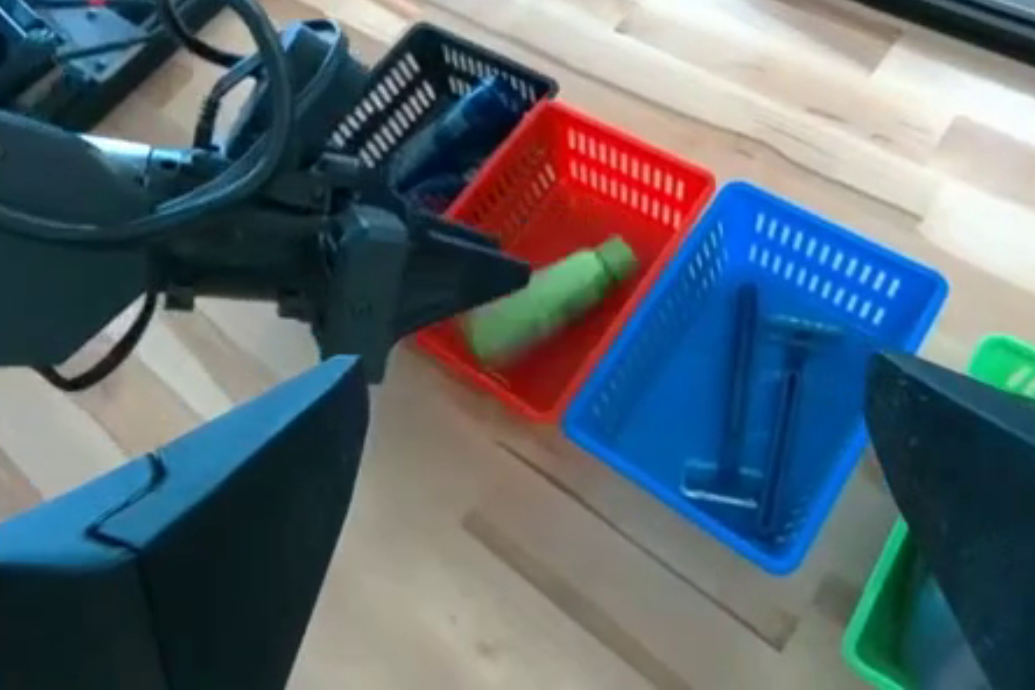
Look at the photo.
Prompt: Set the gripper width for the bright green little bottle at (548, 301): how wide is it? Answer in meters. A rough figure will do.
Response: 0.03 m

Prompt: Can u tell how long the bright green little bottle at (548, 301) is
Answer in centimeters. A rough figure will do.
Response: 10 cm

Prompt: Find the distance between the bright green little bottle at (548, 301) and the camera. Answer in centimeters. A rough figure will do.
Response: 38 cm

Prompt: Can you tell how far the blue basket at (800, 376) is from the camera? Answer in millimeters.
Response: 381 mm

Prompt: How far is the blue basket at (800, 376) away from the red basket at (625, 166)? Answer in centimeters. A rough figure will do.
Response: 14 cm

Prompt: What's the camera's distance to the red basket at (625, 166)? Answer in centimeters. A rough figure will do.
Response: 42 cm

